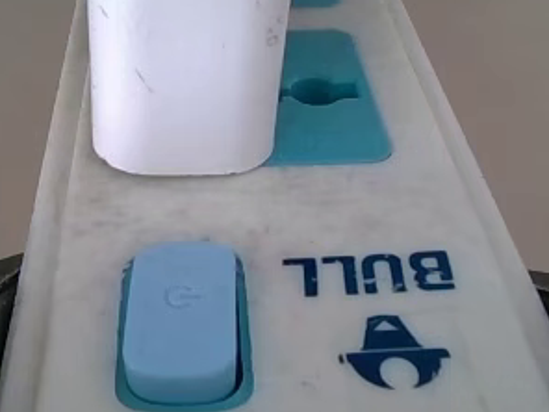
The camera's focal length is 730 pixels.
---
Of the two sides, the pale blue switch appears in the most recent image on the left.
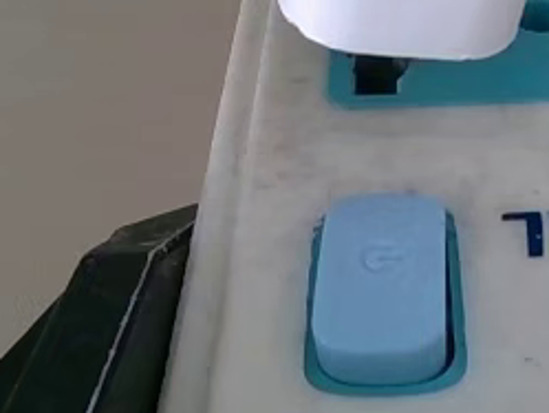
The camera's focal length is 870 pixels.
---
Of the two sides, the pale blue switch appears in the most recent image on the right.
